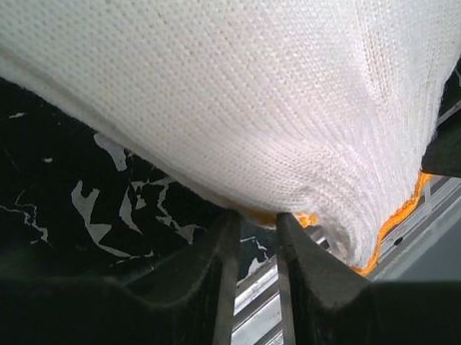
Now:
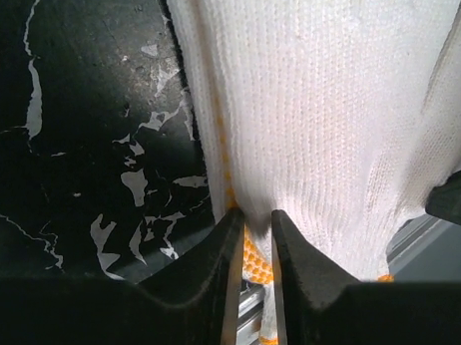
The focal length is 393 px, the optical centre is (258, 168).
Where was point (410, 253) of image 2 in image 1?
[455, 214]
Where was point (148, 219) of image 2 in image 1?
[135, 185]
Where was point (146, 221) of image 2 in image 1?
[133, 187]
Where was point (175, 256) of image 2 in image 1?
[175, 225]
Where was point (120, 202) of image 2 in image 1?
[99, 167]
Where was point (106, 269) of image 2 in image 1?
[98, 242]
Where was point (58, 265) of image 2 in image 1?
[44, 239]
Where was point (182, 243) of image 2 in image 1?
[180, 210]
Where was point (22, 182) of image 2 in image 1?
out of view
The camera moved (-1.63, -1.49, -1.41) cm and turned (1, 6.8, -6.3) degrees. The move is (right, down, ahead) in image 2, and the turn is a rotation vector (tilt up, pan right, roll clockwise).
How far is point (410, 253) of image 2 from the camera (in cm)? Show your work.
In image 1: (455, 214)
Lens distortion: small
Without the rotation = (455, 214) rotated by (-1, -6.8, 6.3) degrees = (394, 236)
Disparity in y = 236 - 253 = -17 px
Pixels from centre = 236 - 168 = 68 px
Depth = (focal length · move down - pixels from centre · move ahead) / disparity = (393 · (-1.49) - 68 · (-1.41)) / (-17) = (-585.57 - (-95.88)) / (-17) = -489.69 / (-17) = 28.8 cm
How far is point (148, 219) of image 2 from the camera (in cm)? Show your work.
In image 1: (135, 185)
Lens distortion: small
Without the rotation = (135, 185) rotated by (-1, -6.8, 6.3) degrees = (80, 176)
Disparity in x = 80 - 148 = -68 px
Pixels from centre = 80 - 258 = -178 px
Depth = (focal length · move right - pixels from centre · move ahead) / disparity = (393 · (-1.63) - (-178) · (-1.41)) / (-68) = (-640.59 - 250.98) / (-68) = -891.57 / (-68) = 13.1 cm
